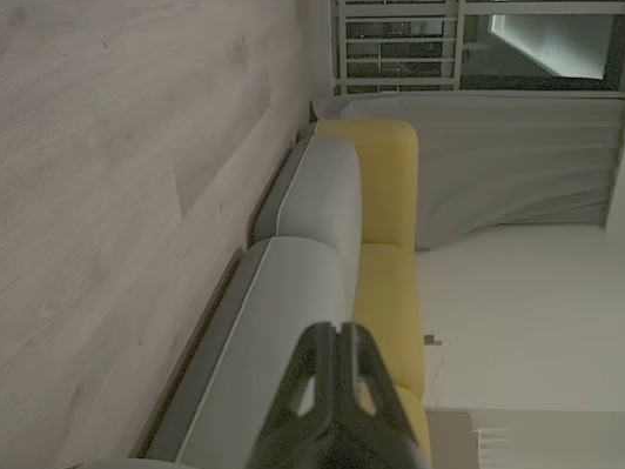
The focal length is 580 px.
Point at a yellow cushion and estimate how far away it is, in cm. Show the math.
Location: (383, 138)
Opposite edges: (367, 119), (367, 241)
Size in pixels = 241 - 119 = 122 px
Actual size ≈ 67.4 cm
Distance from the camera = focal length × actual size / size in pixels = 580 × 67.4 / 122 = 320.4 cm
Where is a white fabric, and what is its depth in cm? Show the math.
Location: (519, 149)
Opposite edges: (471, 92), (474, 229)
Size in pixels = √((474 - 471)² + (229 - 92)²) = 137 px
Actual size ≈ 94.3 cm
Distance from the camera = focal length × actual size / size in pixels = 580 × 94.3 / 137 = 399.2 cm
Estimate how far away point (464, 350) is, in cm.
296.7
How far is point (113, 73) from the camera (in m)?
1.054
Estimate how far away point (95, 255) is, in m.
1.000
